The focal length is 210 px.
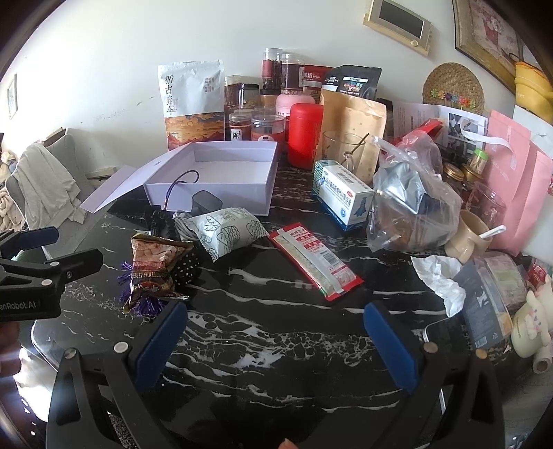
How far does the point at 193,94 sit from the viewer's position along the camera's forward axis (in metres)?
0.41

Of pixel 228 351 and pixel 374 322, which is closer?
pixel 374 322

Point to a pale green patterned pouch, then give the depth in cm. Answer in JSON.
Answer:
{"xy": [227, 231], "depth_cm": 25.8}

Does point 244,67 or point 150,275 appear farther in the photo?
point 244,67

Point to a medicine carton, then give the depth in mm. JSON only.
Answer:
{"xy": [341, 197], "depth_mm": 315}

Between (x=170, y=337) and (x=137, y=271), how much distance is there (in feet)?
0.48

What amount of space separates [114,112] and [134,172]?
0.45 meters

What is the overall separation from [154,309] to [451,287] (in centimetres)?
37.9

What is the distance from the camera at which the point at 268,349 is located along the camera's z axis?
19.6cm

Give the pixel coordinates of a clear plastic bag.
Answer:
(411, 200)

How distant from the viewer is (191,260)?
25.5 cm

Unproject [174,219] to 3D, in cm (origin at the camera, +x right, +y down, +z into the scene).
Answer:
(-13.6, -2.7, 26.4)

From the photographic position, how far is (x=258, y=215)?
352 mm

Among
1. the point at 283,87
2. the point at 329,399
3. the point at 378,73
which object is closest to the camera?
the point at 329,399

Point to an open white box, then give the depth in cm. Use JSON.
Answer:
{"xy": [221, 176], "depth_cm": 44.6}

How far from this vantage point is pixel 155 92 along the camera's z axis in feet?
1.83

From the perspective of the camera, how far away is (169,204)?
34.8 centimetres

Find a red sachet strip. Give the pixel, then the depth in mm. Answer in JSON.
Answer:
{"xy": [314, 262], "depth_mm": 268}

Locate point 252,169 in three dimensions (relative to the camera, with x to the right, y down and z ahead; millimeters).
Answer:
(-52, -160, 472)

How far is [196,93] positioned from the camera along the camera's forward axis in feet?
1.34

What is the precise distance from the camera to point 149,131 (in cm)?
66.7

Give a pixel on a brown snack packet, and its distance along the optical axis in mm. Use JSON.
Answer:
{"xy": [153, 266], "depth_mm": 201}

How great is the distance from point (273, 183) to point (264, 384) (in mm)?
347
